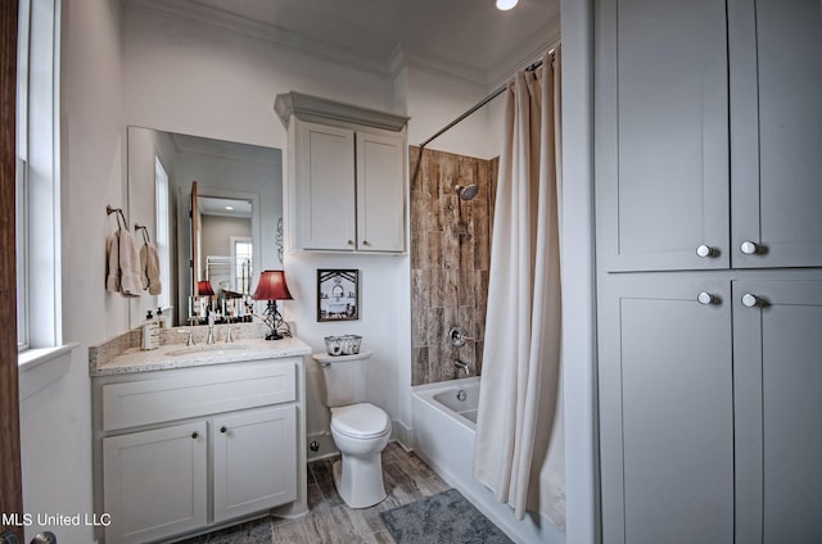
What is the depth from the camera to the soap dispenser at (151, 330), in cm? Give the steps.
Edge pixels: (150, 310), (150, 350)
Real size across the view ≈ 21.6 cm
Apparent size = 350 − 310 = 40 px
Focal length ≈ 360 px
Depth = focal length × real size / apparent size = 360 × 21.6 / 40 = 194.4 cm
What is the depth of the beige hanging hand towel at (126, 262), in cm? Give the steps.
Edge pixels: (124, 229), (124, 295)
Real size across the view ≈ 32.8 cm
Apparent size = 295 − 229 = 66 px
Depth = focal length × real size / apparent size = 360 × 32.8 / 66 = 178.9 cm
